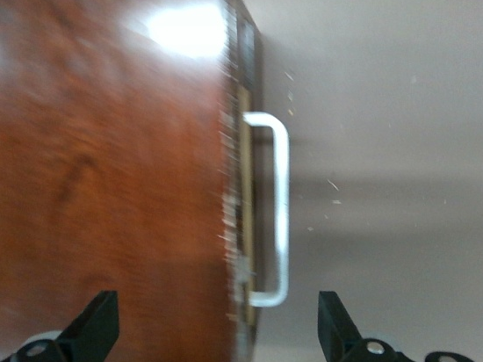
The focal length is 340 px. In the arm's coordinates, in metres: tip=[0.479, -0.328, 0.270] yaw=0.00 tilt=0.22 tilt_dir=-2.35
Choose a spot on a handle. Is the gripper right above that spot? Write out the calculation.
Handle: pixel (281, 206)
Going straight down, the gripper lands at: (243, 233)
Gap right in the picture ≈ 0.025 m
Gap up in the picture ≈ 0.003 m
Picture right, in the arm's axes = (cos(yaw), sin(yaw)) = (cos(0.00), sin(0.00)) = (1.000, 0.000)
Picture up, in the arm's axes = (-sin(yaw), cos(yaw)) = (0.000, 1.000)
Move = gap right × picture right + gap up × picture up = 0.025 × (1.000, 0.000) + 0.003 × (0.000, 1.000) = (0.025, 0.003) m
Goal = tip + move = (0.479, -0.328) + (0.025, 0.003) = (0.504, -0.325) m
Distance to move = √(0.025² + 0.003²) = 0.025 m
Lined up (within 0.02 m)? 0.025 ≥ 0.02, so no
